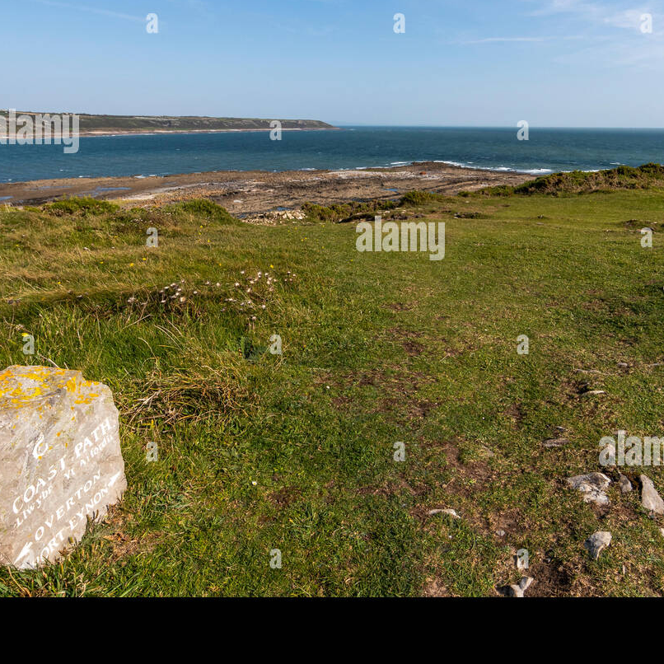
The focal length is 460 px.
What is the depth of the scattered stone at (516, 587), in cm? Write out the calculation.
Opposite edges: (500, 594), (534, 579)
Real span ≈ 31.7 cm
Span in pixels = √((534 - 500)² + (594 - 579)²) = 37 px
Distance = focal length × real span / span in pixels = 460 × 31.7 / 37 = 394.1 cm
